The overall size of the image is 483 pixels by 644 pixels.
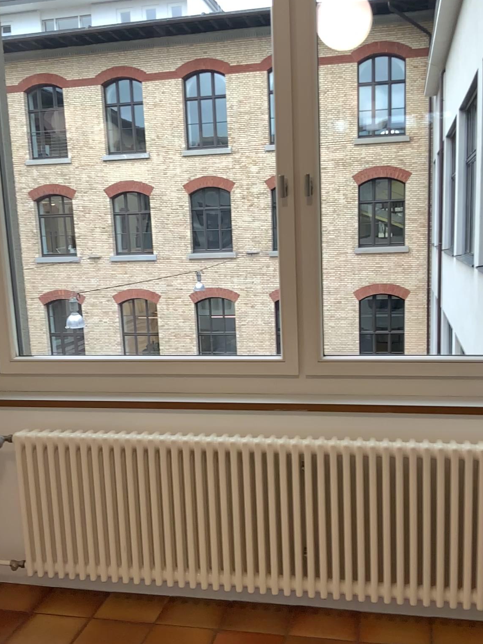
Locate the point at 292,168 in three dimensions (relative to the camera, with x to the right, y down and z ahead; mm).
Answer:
(181, -546, 2408)

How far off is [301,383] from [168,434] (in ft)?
1.78

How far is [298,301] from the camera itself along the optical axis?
2.50 m

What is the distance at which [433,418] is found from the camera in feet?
7.90

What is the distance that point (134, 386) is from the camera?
2.67 metres

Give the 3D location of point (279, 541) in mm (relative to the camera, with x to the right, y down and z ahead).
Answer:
(141, 818, 2470)

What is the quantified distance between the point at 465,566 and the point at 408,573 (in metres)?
0.20

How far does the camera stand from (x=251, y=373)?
8.44 ft

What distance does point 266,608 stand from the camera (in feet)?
8.43

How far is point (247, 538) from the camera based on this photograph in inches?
98.3

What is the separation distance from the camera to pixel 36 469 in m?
2.66

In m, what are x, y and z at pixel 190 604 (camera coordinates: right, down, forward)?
(-0.20, 1.12, 2.63)

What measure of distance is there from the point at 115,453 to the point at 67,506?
0.33 metres

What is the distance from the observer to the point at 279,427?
2507 mm

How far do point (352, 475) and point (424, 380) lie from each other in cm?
44

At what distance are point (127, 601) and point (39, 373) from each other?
98 centimetres

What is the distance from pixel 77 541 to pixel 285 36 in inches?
81.0

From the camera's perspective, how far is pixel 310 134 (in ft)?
7.98
